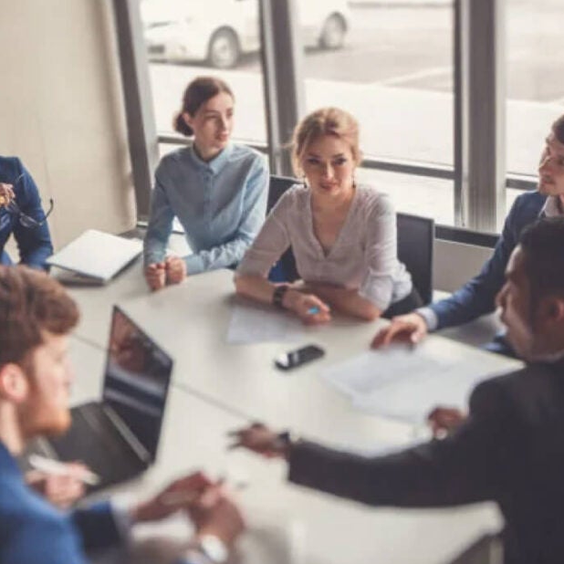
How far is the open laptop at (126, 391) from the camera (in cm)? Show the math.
Endpoints: (161, 347), (90, 492)
True size ≈ 34.9 cm
Size in the image = √((161 − 90)² + (492 − 347)²) = 161 px
Focal length ≈ 930 px
Depth = focal length × true size / size in the image = 930 × 34.9 / 161 = 201.6 cm
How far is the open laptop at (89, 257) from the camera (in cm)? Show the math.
Endpoints: (53, 254), (134, 262)
True size ≈ 27.9 cm
Size in the image = √((134 − 53)² + (262 − 254)²) = 81 px
Depth = focal length × true size / size in the image = 930 × 27.9 / 81 = 320.3 cm
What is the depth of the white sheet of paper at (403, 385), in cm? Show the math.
Endpoints: (328, 368), (466, 401)
True size ≈ 33.0 cm
Size in the image = √((466 − 328)² + (401 − 368)²) = 142 px
Depth = focal length × true size / size in the image = 930 × 33.0 / 142 = 216.1 cm
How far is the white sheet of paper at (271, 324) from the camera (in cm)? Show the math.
Endpoints: (228, 323), (306, 329)
True size ≈ 21.8 cm
Size in the image = √((306 − 228)² + (329 − 323)²) = 78 px
Depth = focal length × true size / size in the image = 930 × 21.8 / 78 = 259.9 cm
